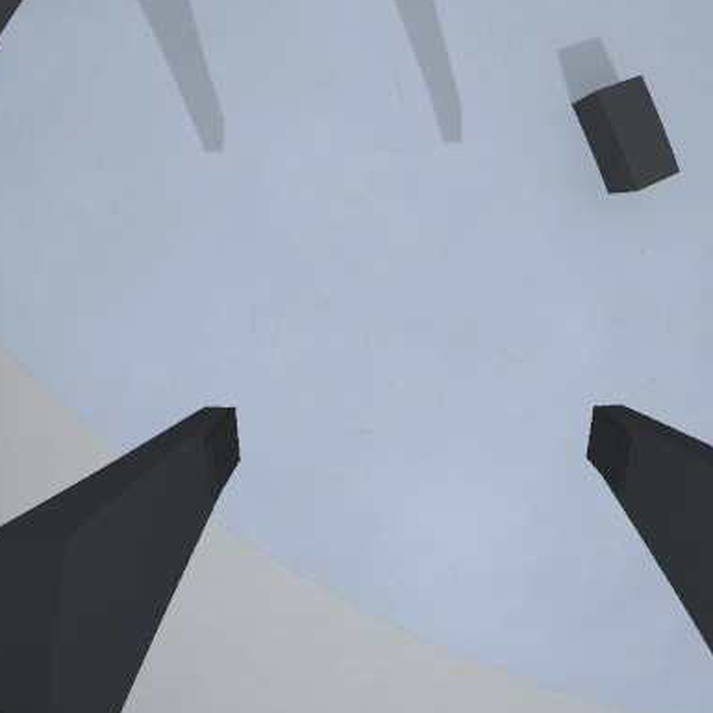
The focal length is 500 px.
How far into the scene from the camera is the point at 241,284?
8.63 inches

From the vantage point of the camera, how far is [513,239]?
21.1 centimetres

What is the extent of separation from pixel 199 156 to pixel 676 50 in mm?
245

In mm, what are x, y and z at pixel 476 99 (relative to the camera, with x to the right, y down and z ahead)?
(53, -113, 195)

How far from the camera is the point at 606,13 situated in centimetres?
17.9

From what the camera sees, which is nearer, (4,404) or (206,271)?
(206,271)

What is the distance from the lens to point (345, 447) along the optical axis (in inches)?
9.41

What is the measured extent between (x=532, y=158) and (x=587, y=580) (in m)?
0.244

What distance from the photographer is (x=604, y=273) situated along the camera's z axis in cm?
21.4

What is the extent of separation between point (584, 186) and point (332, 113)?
0.120 meters

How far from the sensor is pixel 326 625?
3.517 ft

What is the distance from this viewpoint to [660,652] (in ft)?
0.936

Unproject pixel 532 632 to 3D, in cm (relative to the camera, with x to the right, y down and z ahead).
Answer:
(11.0, 18.0, 27.3)

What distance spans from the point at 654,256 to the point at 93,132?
0.928ft

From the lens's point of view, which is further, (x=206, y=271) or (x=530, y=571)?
(x=530, y=571)

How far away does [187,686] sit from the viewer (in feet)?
3.835

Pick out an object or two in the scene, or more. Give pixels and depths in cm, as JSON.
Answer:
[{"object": "block", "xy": [626, 136], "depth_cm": 17.1}]
